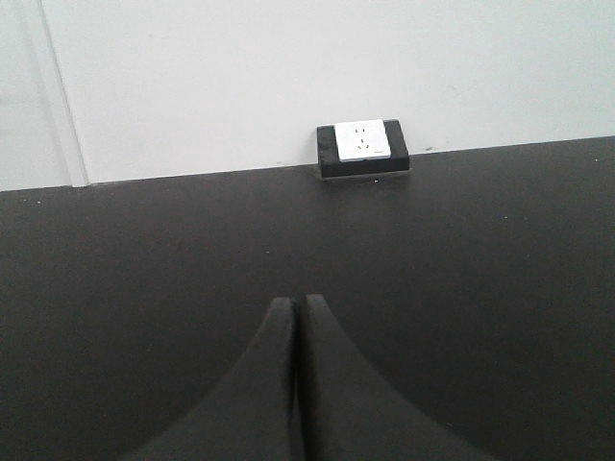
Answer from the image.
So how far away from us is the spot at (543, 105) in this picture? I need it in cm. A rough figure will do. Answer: 84 cm.
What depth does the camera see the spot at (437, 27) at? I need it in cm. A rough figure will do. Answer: 78 cm.
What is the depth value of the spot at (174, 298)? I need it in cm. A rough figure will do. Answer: 46 cm.
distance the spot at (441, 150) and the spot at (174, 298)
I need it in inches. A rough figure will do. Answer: 23 in.
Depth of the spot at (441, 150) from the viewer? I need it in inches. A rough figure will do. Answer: 34 in.
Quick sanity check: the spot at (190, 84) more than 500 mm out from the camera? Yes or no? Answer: Yes.
